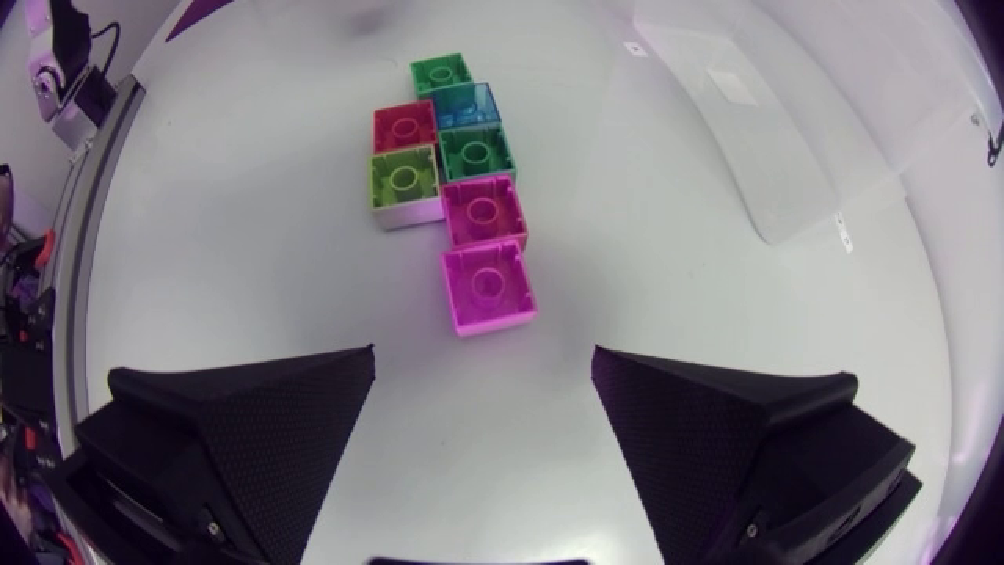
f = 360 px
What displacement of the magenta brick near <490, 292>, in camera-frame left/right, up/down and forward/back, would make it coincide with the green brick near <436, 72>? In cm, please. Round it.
3 centimetres to the left / 12 centimetres up / 4 centimetres forward
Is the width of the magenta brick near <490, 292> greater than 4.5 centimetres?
No
